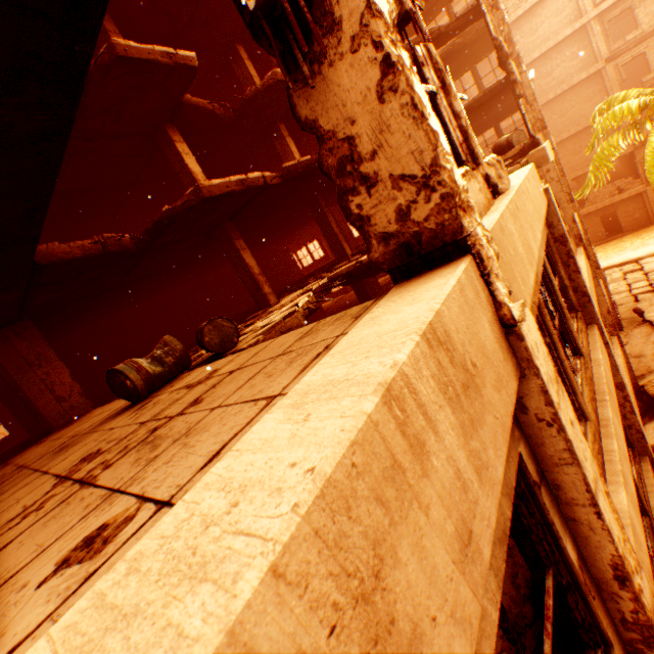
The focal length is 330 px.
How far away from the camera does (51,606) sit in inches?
32.4

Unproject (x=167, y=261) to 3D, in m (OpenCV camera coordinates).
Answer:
(-4.97, -2.05, 10.16)

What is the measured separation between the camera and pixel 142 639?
48 cm

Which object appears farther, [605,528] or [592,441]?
[592,441]

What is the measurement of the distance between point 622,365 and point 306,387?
1107cm

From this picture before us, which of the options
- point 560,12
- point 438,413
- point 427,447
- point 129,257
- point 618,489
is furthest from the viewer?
point 560,12

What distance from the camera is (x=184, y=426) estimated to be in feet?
5.82

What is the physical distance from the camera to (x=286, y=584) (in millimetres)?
517

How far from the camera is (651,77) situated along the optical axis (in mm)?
22125

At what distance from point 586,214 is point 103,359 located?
35.3 m

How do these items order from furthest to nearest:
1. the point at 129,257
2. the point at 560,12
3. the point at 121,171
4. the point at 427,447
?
the point at 560,12 → the point at 121,171 → the point at 129,257 → the point at 427,447

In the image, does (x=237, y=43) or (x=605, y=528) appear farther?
(x=237, y=43)

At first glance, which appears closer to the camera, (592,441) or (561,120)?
(592,441)

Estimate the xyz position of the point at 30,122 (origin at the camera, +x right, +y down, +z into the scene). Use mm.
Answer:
(-2569, -1773, 2830)

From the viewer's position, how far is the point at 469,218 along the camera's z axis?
1719 mm

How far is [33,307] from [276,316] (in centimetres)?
583

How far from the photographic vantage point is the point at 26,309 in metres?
7.30

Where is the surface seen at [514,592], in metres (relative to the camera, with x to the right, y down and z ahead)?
(1.59, 2.25, 2.78)

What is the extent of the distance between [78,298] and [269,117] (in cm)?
880

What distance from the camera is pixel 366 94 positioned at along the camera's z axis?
1.53 metres

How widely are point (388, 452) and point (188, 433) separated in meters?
1.19

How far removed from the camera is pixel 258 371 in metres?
2.08

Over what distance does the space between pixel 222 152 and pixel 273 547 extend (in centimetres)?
1435
